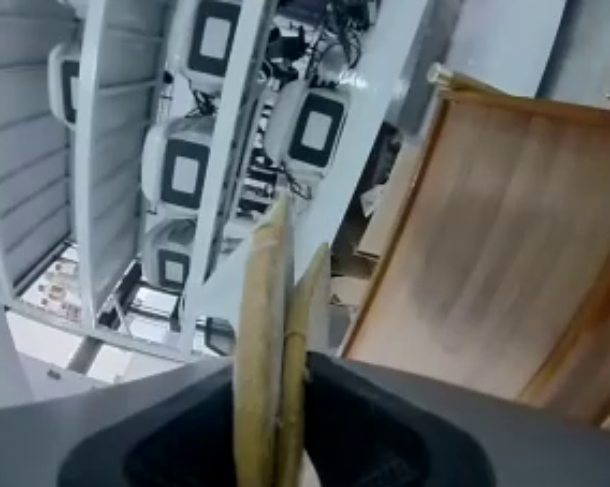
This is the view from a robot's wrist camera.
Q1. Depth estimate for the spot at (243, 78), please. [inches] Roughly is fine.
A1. 30

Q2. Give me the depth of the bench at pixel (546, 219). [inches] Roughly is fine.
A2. 9

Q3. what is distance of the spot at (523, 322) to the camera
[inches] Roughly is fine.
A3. 9

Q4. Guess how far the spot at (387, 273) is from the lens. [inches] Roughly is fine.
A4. 19

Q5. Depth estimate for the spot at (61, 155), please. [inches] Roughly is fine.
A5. 52

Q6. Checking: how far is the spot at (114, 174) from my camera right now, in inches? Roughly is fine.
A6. 46

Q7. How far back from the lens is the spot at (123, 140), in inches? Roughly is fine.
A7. 46

